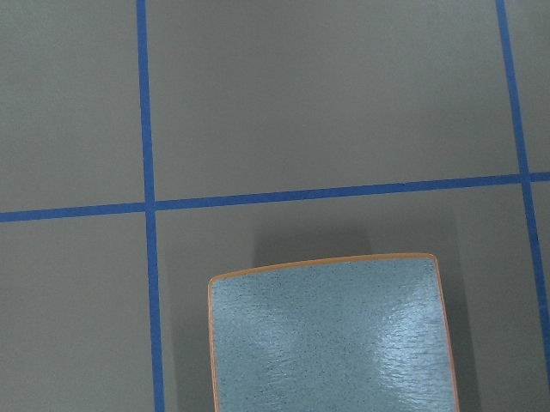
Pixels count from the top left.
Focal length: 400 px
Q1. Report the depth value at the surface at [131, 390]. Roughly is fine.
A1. I'd estimate 40cm.

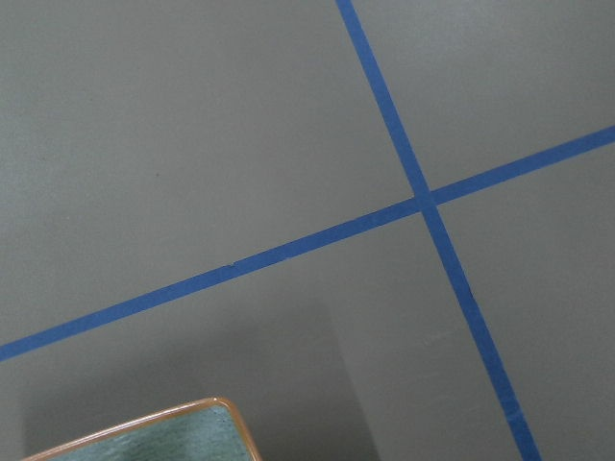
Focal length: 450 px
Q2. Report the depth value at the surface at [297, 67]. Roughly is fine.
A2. I'd estimate 32cm.

